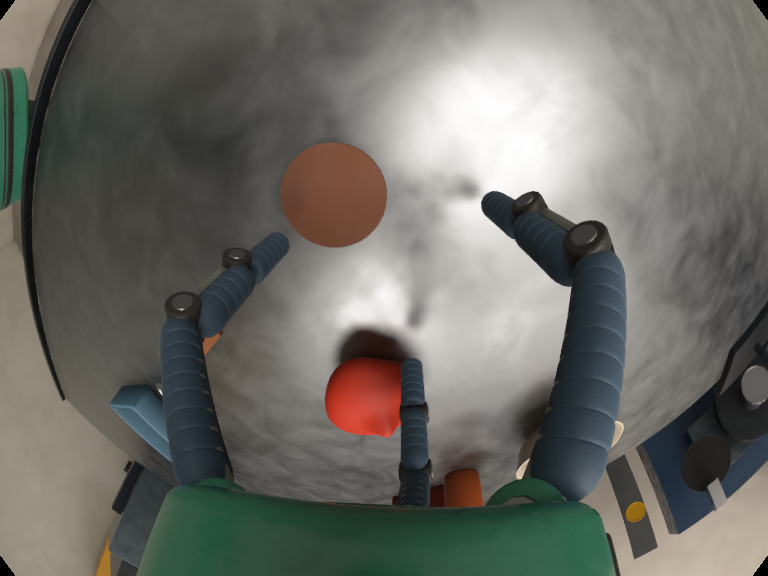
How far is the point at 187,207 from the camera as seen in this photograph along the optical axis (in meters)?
0.174

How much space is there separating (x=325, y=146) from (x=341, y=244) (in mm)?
64

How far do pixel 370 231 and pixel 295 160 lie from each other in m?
0.066

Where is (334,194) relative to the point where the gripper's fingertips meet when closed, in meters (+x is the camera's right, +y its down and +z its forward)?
(-0.036, -0.052, -0.002)

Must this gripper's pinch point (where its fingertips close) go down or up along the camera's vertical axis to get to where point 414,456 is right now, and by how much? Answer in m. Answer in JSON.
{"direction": "down", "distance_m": 0.095}

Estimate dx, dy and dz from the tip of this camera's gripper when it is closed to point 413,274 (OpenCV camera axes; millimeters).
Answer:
(15, -4, 27)

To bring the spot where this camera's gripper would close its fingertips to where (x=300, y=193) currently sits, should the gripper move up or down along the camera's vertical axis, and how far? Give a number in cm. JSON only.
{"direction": "up", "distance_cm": 5.4}

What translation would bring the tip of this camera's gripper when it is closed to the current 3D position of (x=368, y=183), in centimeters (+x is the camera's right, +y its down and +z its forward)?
(-1.5, -5.7, -0.6)

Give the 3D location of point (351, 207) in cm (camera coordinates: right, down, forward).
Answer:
(-2.0, -5.0, 16.8)

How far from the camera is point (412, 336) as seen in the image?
0.728 ft

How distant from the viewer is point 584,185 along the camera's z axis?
151mm

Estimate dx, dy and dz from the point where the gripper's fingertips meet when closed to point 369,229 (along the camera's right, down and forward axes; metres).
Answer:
(-0.015, -0.031, 0.008)

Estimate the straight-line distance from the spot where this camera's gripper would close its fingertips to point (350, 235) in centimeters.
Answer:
4.1

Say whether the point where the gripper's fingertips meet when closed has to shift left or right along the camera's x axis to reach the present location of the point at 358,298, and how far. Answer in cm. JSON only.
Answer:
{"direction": "left", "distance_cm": 2.4}

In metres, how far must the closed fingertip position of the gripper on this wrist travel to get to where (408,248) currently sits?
0.029

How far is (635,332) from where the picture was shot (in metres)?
0.212

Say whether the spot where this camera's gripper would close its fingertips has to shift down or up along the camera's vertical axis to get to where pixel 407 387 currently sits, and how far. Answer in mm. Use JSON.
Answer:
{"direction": "down", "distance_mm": 70}

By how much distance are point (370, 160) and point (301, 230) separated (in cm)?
6.4

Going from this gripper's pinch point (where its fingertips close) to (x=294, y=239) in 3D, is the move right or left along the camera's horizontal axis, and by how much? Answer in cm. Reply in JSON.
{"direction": "left", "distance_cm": 6.7}

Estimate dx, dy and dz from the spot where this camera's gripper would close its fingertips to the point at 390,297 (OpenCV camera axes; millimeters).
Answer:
(-1, 12, 38)
